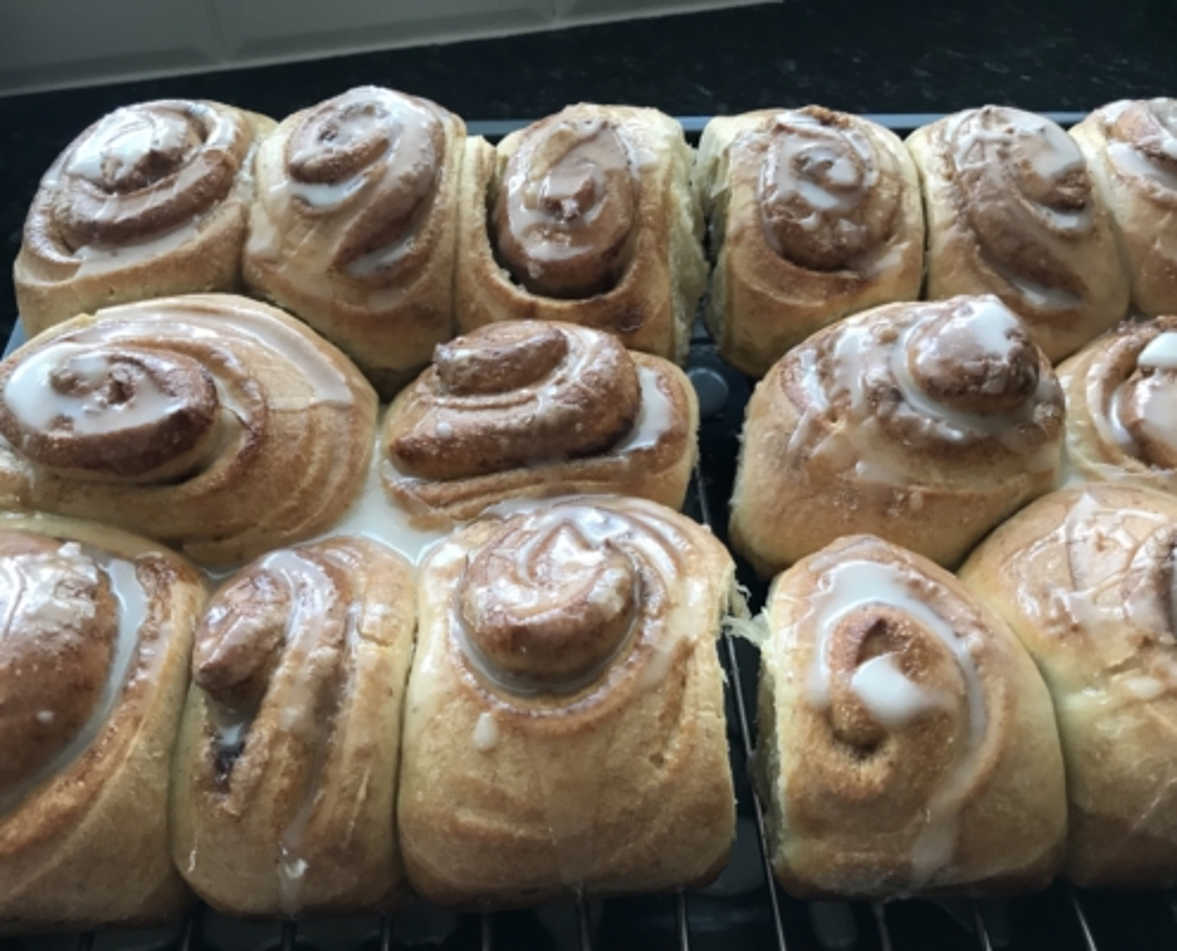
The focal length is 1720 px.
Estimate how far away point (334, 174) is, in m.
0.464
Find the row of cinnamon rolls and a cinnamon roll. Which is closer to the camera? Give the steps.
Row of cinnamon rolls: pixel (376, 222), depth: about 46.1 cm
Cinnamon roll: pixel (569, 707), depth: about 38.4 cm
Comparison: 38.4 < 46.1
Closer to the camera: cinnamon roll
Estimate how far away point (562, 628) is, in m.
0.379
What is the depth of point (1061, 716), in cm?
40.2
